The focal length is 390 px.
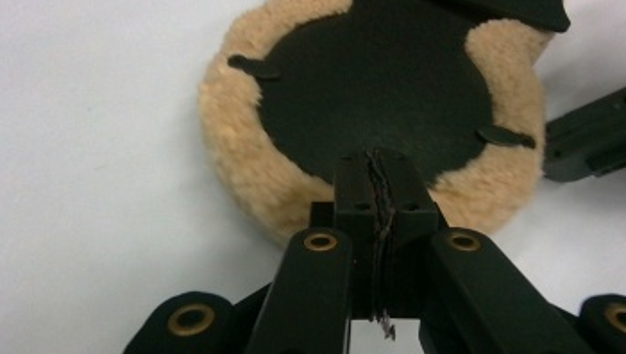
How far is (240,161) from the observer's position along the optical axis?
13.3 cm

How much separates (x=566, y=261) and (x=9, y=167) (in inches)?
8.53

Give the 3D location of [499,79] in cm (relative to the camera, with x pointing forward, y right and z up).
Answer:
(14.9, 7.4, 3.9)

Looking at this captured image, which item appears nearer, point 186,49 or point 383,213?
point 383,213

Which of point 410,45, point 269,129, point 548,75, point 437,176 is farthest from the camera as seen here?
point 548,75

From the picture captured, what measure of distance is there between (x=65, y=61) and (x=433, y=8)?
6.81 inches

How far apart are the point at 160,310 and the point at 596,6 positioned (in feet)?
0.914

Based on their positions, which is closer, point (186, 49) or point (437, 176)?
point (437, 176)

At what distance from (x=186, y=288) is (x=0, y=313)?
0.189ft

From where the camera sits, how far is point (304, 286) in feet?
0.202

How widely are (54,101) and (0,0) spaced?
82 mm

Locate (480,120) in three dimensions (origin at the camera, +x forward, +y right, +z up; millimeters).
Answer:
(142, 63, 21)

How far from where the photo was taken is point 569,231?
5.80 inches

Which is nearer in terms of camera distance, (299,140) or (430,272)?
(430,272)

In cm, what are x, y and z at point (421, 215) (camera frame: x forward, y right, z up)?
(7.7, 2.2, -0.8)

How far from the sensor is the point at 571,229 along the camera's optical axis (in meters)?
0.148

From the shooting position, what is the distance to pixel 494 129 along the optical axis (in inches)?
5.43

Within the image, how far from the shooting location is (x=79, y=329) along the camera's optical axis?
5.02 inches

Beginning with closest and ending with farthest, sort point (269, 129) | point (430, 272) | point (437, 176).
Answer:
1. point (430, 272)
2. point (437, 176)
3. point (269, 129)

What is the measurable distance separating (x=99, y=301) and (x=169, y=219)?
34 millimetres

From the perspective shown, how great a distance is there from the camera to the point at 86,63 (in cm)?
18.5

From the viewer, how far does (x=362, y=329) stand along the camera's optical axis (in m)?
0.128

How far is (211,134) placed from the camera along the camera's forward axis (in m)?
0.137
